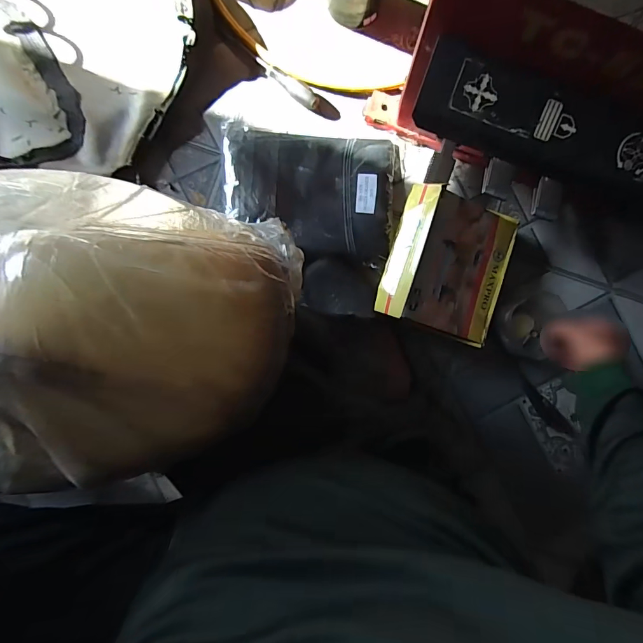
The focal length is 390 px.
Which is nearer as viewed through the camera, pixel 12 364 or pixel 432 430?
pixel 12 364

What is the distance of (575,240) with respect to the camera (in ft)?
2.172

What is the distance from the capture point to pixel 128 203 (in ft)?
1.286

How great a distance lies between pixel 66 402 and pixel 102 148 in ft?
1.811

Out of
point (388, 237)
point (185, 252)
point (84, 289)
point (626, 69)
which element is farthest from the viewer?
point (388, 237)

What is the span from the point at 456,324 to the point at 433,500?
0.327 m

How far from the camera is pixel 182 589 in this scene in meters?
0.274

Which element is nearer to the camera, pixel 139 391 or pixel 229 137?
pixel 139 391

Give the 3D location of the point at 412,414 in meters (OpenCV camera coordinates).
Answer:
(0.156, 0.152, 0.648)

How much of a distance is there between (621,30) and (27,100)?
0.863 m

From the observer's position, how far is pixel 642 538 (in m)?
0.336

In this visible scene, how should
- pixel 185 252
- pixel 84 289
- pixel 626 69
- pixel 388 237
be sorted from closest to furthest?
pixel 84 289 → pixel 185 252 → pixel 626 69 → pixel 388 237

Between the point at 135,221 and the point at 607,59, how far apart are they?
49.0 cm

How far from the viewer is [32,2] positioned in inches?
27.72

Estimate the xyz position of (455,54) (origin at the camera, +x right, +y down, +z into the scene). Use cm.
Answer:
(15.5, -30.7, 41.5)

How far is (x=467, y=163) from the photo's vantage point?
2.231 ft

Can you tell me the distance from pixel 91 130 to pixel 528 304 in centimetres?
81.5

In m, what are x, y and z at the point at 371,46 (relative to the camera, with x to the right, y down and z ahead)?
(0.092, -0.497, 0.672)

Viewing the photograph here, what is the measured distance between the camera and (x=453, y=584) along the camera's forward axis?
0.213 metres

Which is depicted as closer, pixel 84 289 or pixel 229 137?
pixel 84 289

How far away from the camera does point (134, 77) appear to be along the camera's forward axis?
69.8 centimetres

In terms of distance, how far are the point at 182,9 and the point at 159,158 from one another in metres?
0.231

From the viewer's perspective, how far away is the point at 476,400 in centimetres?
67.8
